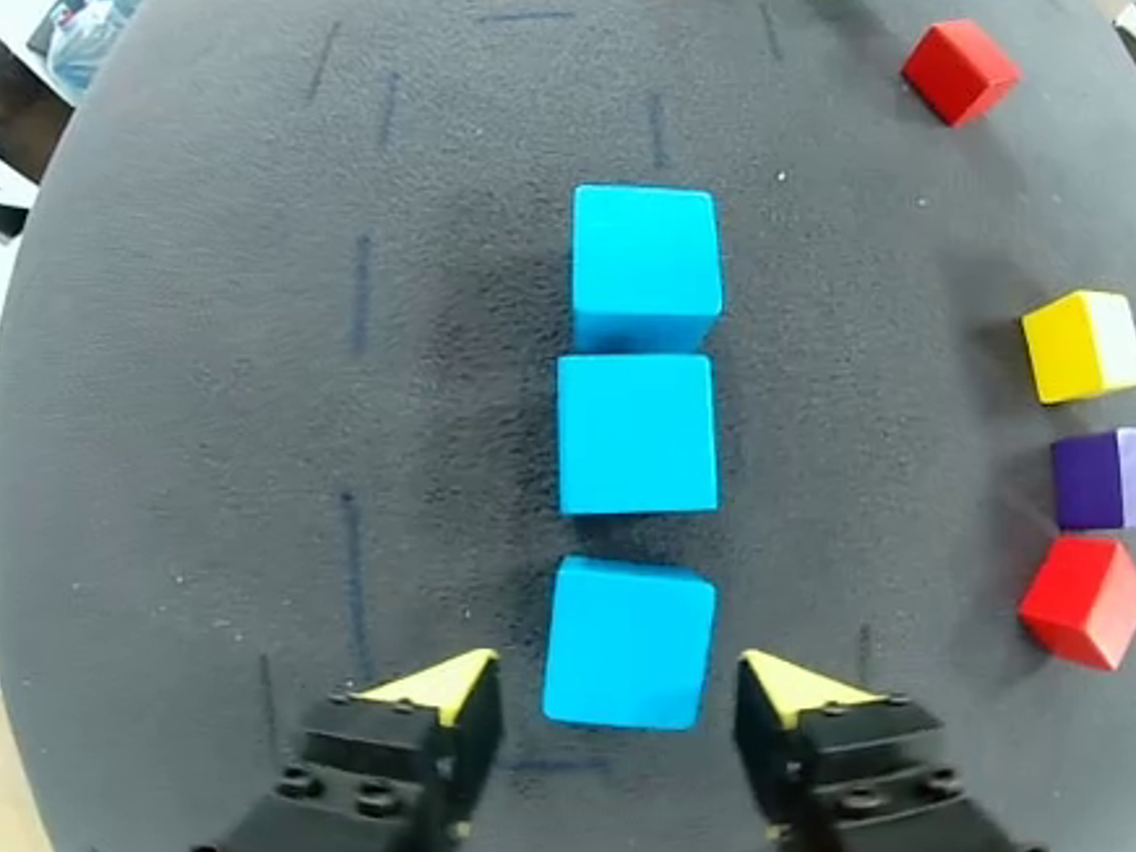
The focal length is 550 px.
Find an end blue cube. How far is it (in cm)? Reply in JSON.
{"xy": [631, 639], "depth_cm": 9.9}
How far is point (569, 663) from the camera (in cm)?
9.8
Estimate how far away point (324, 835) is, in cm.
5.1
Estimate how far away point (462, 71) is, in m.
0.142
